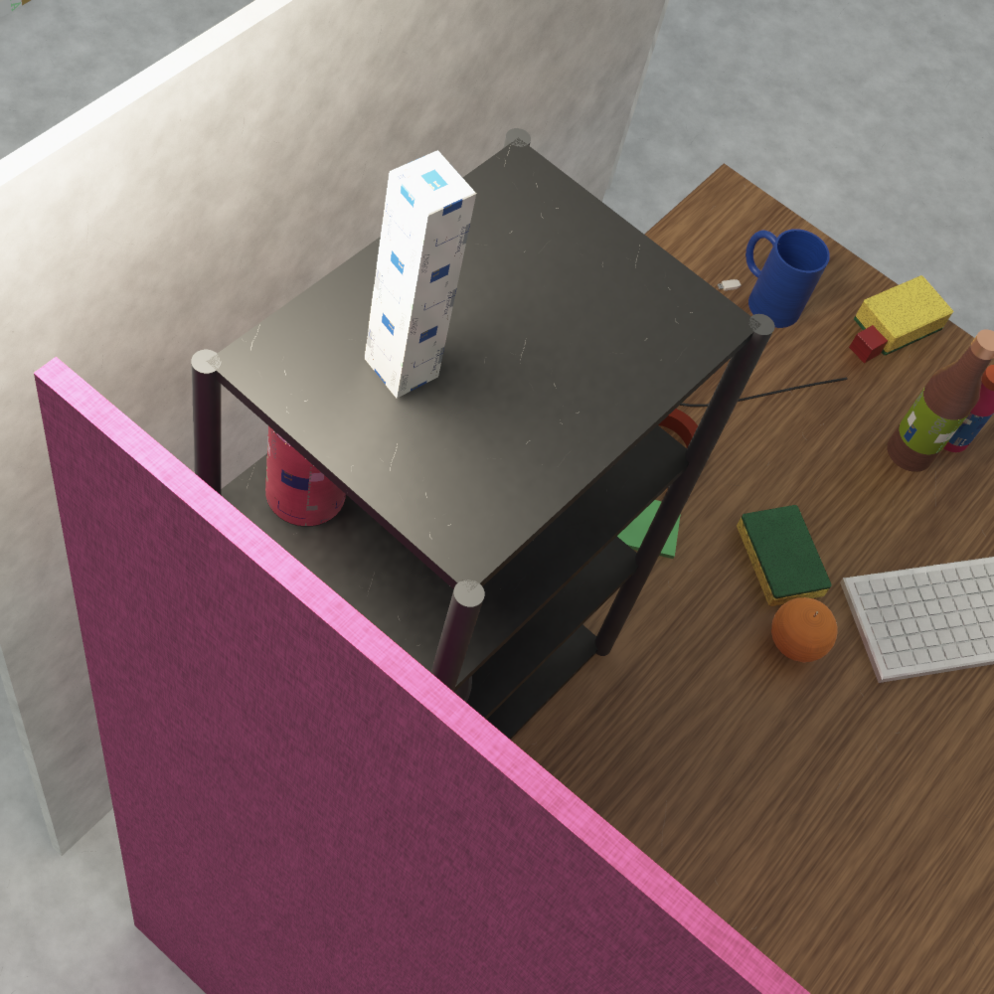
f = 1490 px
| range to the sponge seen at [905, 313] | 6.4 feet |
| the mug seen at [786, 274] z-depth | 6.1 feet |
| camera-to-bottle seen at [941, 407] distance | 5.7 feet |
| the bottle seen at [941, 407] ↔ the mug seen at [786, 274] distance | 0.9 feet |
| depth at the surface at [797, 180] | 10.6 feet |
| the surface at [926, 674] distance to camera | 5.6 feet |
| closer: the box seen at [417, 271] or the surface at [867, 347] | The box seen at [417, 271] |
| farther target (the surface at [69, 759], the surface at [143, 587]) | The surface at [69, 759] |
